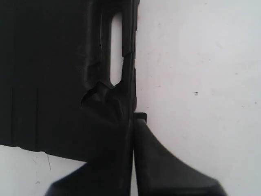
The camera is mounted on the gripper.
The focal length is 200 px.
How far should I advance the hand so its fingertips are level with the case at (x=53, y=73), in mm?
138 millimetres.
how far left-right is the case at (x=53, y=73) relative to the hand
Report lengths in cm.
9.4 centimetres left.
